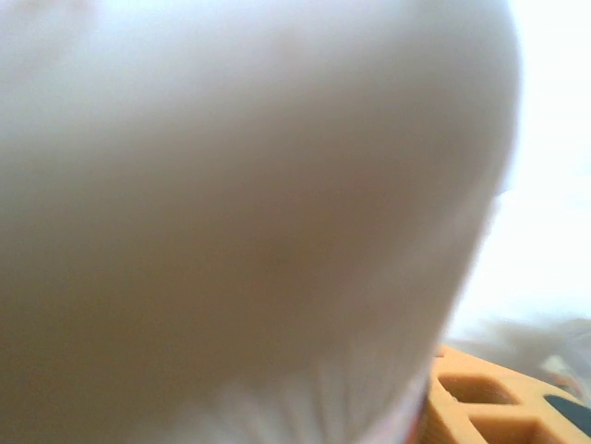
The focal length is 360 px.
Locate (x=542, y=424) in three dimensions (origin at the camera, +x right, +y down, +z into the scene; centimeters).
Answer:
(3.8, 3.1, 5.5)

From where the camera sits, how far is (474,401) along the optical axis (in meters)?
0.07

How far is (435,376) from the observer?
0.07m

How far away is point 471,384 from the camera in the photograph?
68mm

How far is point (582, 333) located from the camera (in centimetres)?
33.9

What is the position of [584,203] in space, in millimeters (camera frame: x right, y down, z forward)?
(204, -11, 253)

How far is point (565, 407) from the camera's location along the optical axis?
59 millimetres

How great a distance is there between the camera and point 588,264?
0.950 feet

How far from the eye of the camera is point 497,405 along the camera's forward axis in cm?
6.0

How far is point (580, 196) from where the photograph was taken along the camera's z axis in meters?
0.25

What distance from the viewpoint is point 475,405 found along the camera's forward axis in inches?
2.35
